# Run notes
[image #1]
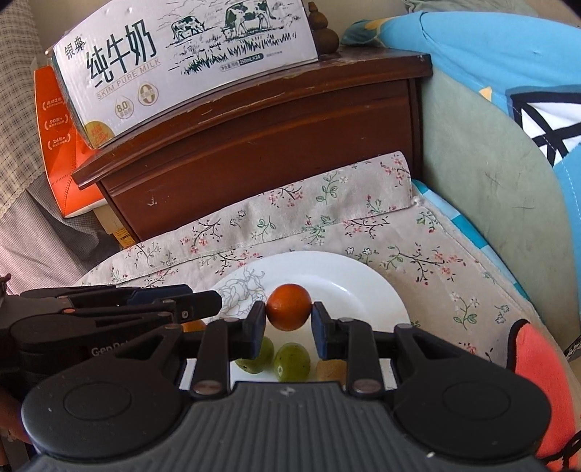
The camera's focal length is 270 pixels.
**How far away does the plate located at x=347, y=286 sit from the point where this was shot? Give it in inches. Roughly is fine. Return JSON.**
{"value_in": 10}

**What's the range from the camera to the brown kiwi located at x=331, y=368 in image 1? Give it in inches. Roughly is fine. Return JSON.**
{"value_in": 7}

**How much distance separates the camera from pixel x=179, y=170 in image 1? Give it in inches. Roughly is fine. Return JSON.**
{"value_in": 12}

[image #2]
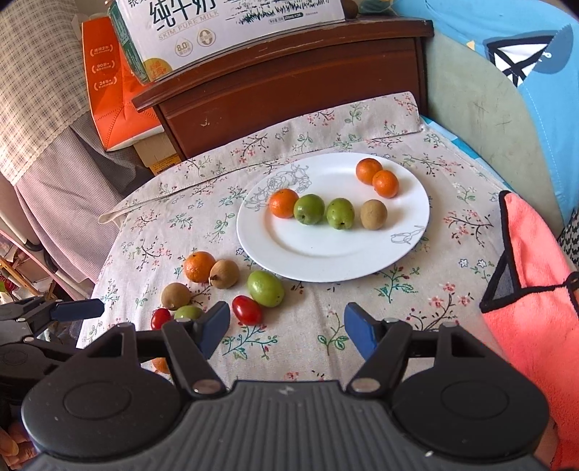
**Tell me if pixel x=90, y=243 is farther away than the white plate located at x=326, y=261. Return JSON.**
{"value": true}

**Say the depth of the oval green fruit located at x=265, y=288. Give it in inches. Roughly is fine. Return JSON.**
{"value_in": 8}

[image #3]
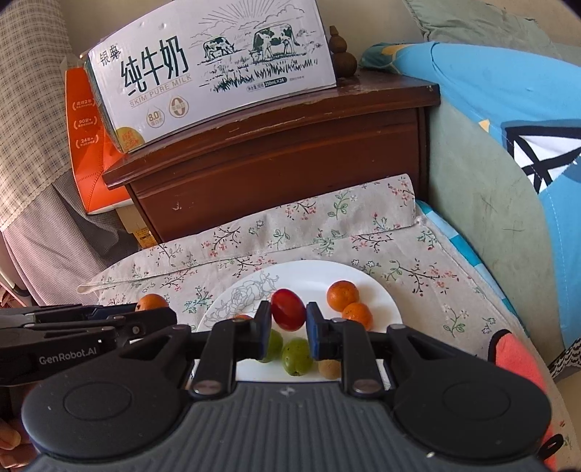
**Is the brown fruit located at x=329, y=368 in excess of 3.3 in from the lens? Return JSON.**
{"value": true}

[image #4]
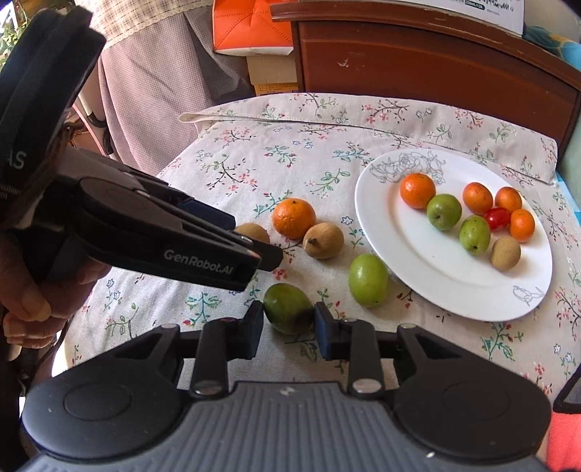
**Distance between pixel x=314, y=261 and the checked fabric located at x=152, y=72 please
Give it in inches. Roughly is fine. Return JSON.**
{"value_in": 21}

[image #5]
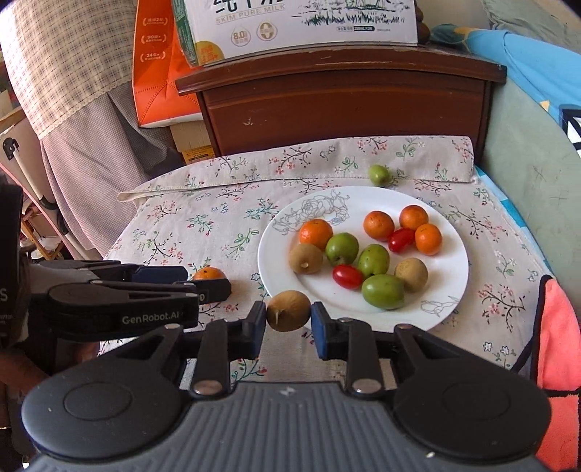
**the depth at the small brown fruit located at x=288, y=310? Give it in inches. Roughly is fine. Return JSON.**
{"value_in": 5}

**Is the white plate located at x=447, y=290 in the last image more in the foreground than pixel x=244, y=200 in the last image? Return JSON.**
{"value": true}

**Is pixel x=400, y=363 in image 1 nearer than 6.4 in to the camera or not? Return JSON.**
{"value": true}

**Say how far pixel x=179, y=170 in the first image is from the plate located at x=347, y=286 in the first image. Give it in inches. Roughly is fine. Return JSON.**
{"value_in": 10}

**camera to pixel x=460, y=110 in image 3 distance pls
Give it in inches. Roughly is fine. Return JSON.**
{"value_in": 9}

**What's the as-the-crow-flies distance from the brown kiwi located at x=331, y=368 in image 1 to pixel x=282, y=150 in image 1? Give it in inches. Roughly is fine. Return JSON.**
{"value_in": 10}

